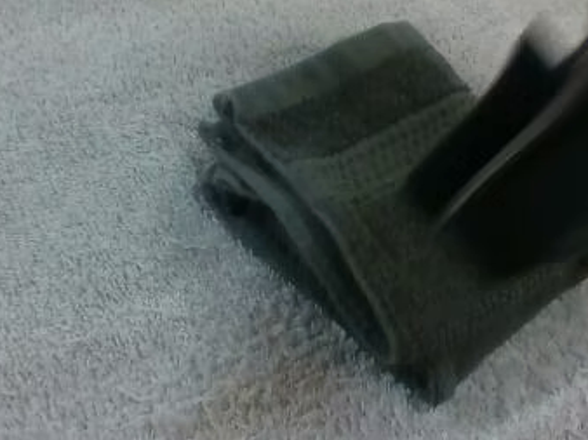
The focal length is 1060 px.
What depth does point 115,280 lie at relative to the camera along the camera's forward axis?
15.29 inches

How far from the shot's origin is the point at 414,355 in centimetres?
38.1

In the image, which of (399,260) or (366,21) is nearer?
(399,260)

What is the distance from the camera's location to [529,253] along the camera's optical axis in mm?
280

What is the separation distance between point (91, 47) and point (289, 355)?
161 mm

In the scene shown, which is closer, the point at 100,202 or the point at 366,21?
the point at 100,202

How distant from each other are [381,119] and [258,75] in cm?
6.4

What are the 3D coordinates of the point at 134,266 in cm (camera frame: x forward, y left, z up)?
(39.5, 5.8, -1.7)

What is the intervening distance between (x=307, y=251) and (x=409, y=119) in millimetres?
88

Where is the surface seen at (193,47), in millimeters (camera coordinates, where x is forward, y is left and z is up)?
(474, 44, 76)

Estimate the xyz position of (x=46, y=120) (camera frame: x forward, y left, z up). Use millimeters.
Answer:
(424, 96, 39)

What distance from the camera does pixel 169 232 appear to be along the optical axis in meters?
0.409

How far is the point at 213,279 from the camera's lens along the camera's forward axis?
40.2 cm

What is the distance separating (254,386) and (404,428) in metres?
0.058

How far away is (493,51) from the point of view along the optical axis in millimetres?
540

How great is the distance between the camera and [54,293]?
14.88 inches

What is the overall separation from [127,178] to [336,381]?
0.374ft

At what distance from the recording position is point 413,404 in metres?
0.394

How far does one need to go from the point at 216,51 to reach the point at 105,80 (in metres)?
0.056

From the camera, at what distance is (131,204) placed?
0.412 meters

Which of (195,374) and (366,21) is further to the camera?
(366,21)
